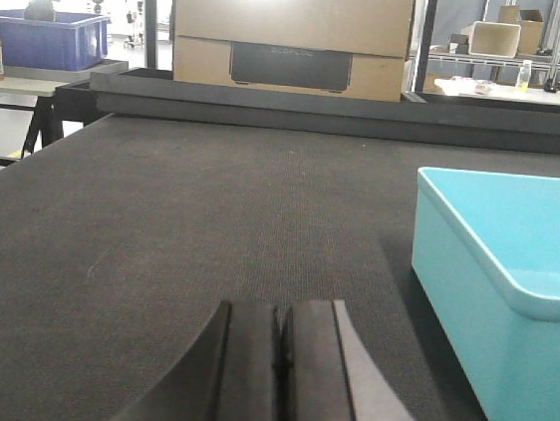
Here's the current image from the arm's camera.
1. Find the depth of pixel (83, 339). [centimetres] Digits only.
35.6
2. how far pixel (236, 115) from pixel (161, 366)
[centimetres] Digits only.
71.1
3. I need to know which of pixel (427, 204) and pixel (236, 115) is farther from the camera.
pixel (236, 115)
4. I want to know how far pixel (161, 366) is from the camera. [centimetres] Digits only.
33.7
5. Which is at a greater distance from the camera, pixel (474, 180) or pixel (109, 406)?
pixel (474, 180)
